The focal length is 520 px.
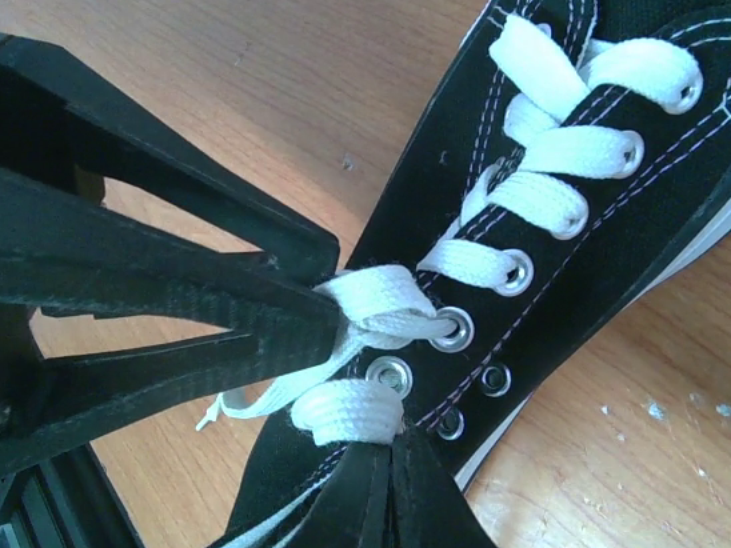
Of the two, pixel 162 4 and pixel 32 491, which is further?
pixel 32 491

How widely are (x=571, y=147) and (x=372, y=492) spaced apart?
0.243ft

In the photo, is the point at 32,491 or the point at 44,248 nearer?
the point at 44,248

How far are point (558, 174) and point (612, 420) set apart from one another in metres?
0.076

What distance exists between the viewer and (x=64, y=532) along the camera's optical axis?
29.5 centimetres

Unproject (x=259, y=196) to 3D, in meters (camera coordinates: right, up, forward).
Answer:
(-0.024, 0.017, 0.118)

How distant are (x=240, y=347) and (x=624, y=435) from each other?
103 millimetres

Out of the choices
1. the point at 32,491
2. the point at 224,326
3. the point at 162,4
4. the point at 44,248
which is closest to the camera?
the point at 44,248

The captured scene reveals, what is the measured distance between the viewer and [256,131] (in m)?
0.234

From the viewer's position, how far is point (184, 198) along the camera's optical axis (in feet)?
0.378

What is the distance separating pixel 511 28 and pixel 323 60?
11.5 cm

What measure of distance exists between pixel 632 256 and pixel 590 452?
0.203 ft

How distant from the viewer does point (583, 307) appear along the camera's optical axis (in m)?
0.115

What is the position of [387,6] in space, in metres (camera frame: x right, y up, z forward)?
(0.008, 0.103, 0.198)

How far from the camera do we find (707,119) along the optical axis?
101 mm

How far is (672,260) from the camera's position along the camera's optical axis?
0.365ft

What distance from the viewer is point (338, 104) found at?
0.208 m

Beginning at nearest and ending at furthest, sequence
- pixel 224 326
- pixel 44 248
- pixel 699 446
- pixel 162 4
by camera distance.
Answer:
pixel 44 248
pixel 224 326
pixel 699 446
pixel 162 4

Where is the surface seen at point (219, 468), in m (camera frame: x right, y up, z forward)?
(-0.063, -0.083, 0.226)

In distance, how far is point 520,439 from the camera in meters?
0.153

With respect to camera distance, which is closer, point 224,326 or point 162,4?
point 224,326

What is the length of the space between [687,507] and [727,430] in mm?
22

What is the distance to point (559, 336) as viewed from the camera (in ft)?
0.387
